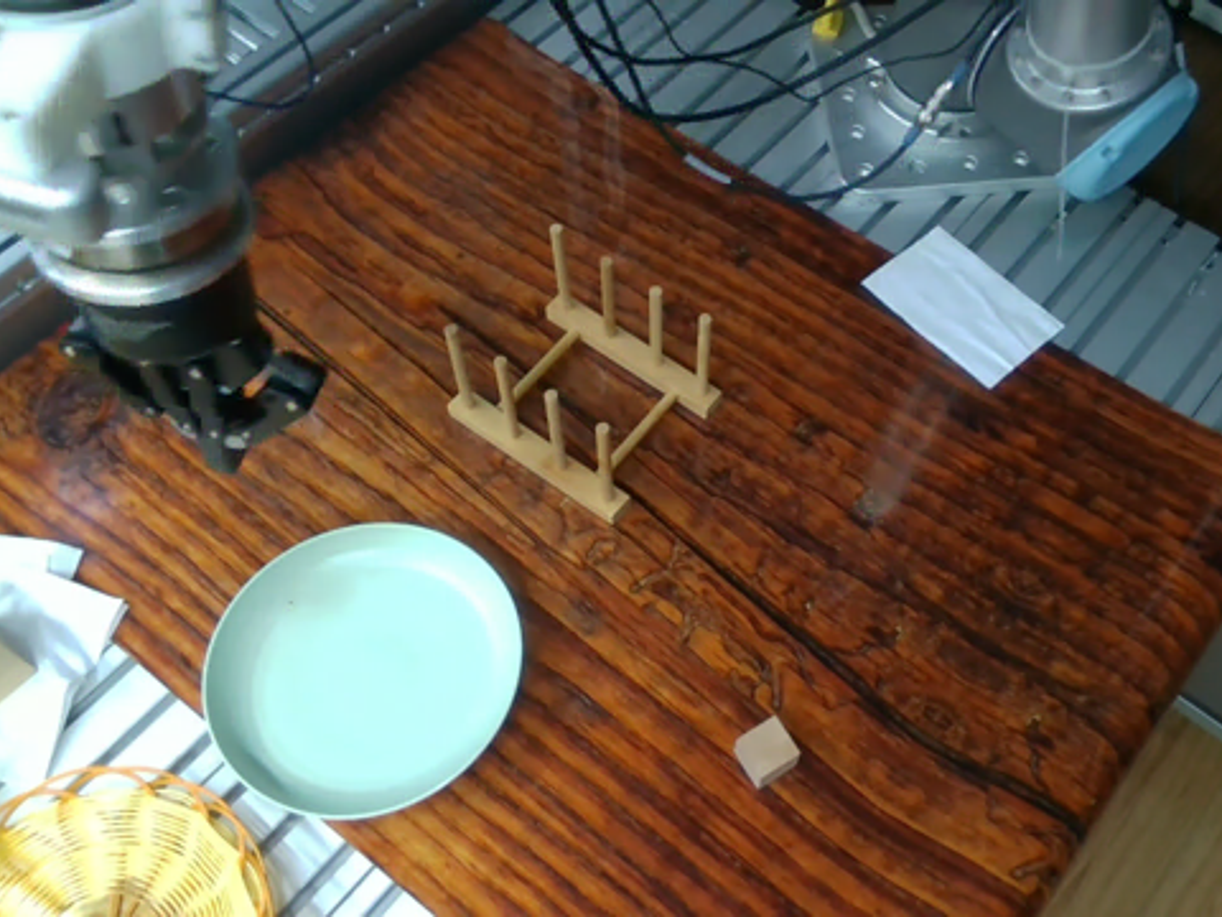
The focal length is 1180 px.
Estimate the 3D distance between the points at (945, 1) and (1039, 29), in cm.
13.9
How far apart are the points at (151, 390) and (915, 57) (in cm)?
66.1
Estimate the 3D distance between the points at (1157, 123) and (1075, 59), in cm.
10.2
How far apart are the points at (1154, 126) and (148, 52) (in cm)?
69.1
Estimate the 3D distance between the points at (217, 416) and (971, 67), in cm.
62.8
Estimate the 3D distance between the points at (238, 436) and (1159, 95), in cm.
65.6
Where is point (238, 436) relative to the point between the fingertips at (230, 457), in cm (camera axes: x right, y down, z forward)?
1.6, -1.0, -3.0
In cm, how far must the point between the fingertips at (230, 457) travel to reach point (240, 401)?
5.4
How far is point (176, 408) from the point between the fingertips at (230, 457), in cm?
5.7
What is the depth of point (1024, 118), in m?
0.883
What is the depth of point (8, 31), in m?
0.379
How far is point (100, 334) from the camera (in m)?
0.508
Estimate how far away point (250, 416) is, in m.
0.582
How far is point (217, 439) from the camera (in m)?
0.604
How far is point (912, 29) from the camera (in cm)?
94.9
